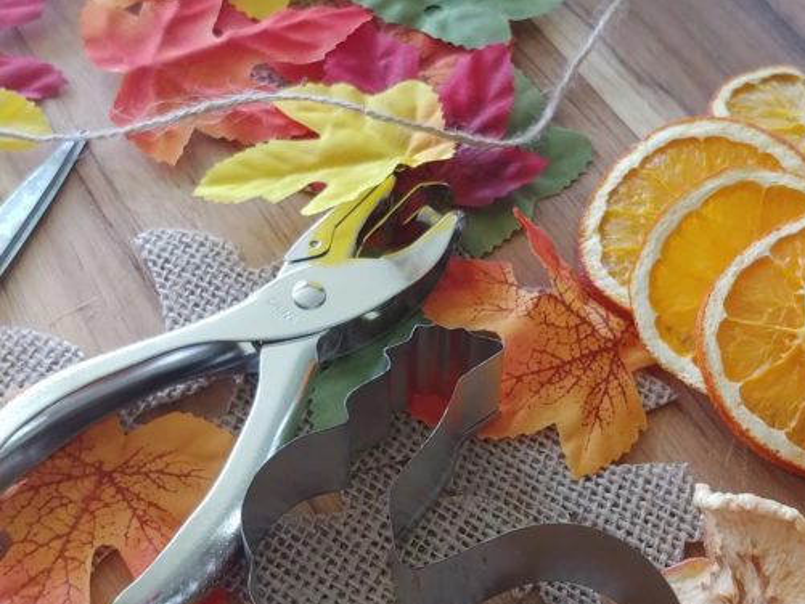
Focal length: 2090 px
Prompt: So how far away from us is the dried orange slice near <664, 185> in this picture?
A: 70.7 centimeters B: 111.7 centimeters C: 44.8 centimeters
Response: C

